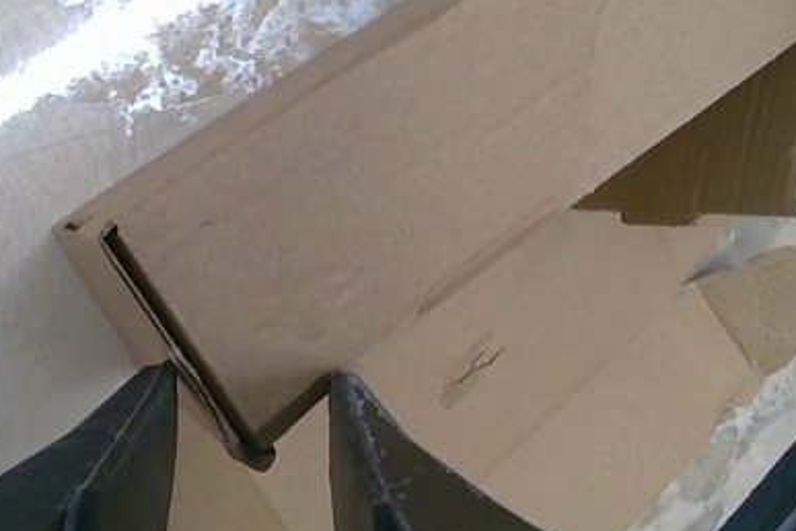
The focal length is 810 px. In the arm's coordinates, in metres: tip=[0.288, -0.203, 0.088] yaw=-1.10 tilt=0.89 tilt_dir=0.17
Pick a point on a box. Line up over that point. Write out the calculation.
Box: pixel (626, 58)
Spot straight below the gripper: (250, 384)
Error right in the picture ≈ 0.075 m
Error up in the picture ≈ 0.064 m
Picture right, in the arm's axes = (cos(yaw), sin(yaw)) = (cos(-1.10), sin(-1.10)) = (0.454, -0.891)
Picture up, in the arm's axes = (-sin(yaw), cos(yaw)) = (0.891, 0.454)
Move = error right · picture right + error up · picture up = 0.075 · (0.454, -0.891) + 0.064 · (0.891, 0.454) = (0.091, -0.038) m
Target = tip + move = (0.288, -0.203) + (0.091, -0.038) = (0.379, -0.241) m
Distance to move = √(0.091² + (-0.038)²) = 0.099 m
Lined up already (within 0.02 m)? 0.099 ≥ 0.02, so no
